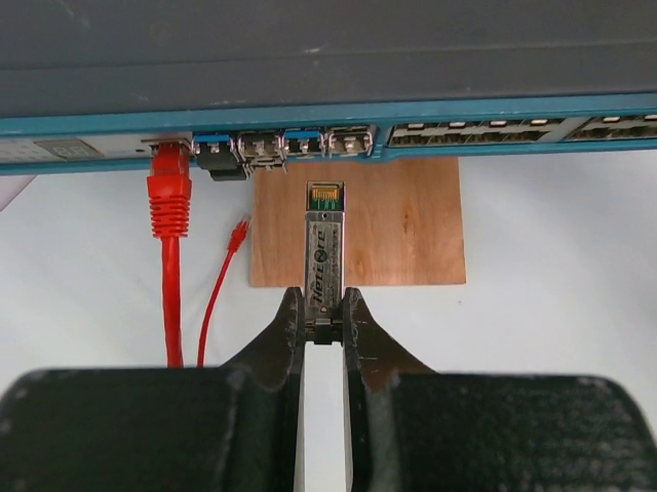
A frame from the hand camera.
[request] how far away is point <189, 305> from point <209, 292>
A. 3.5 inches
B. 1.0 inches
C. 0.5 inches
D. 1.9 inches
[reply] B
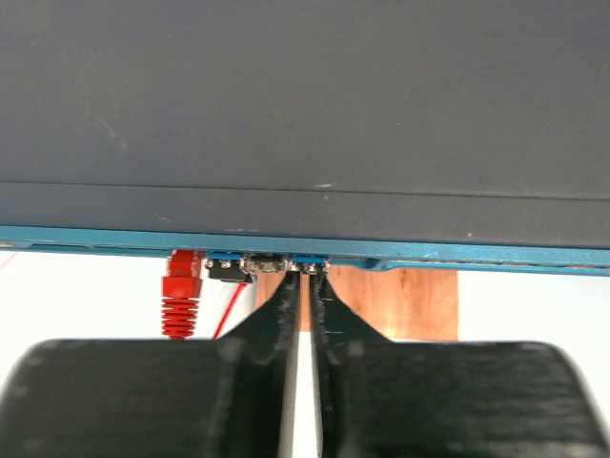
[request] how far away is point <131, 229> from point <274, 439>
A. 1.6 inches
B. 0.7 inches
C. 3.4 inches
[reply] C
